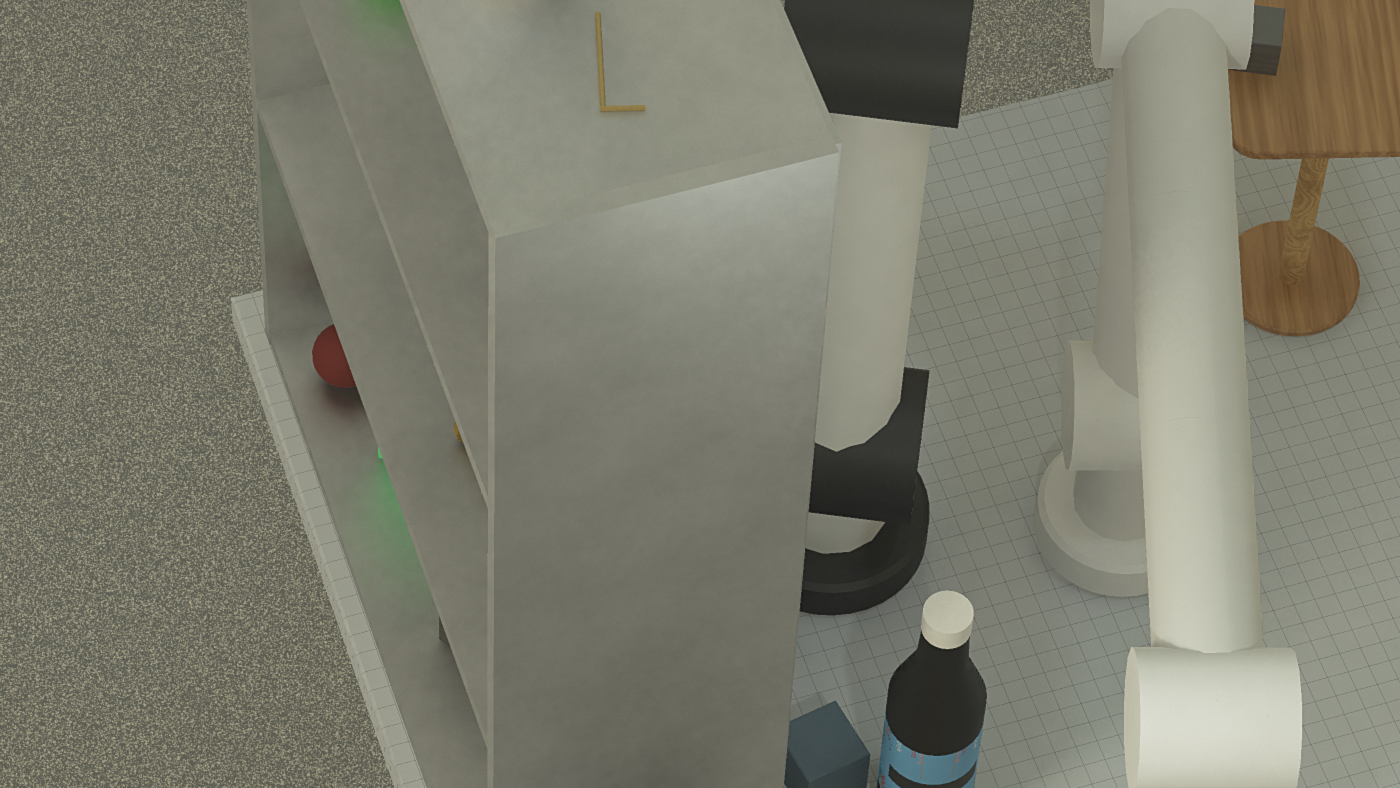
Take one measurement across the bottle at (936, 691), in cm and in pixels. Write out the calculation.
Physical size ≈ 6.0 cm
Edge pixels: (888, 686), (986, 697)
Size in pixels = √((986 - 888)² + (697 - 686)²) = 99 px
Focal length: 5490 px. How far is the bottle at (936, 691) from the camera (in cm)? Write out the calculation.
Depth = focal length · physical size / size in pixels = 5490 · 6.0 / 99 = 332.7 cm
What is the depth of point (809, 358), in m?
2.906
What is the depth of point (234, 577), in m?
4.617
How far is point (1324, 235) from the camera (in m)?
3.686
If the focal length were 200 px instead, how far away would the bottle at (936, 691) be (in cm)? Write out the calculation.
Depth = focal length · physical size / size in pixels = 200 · 6.0 / 99 = 12.1 cm
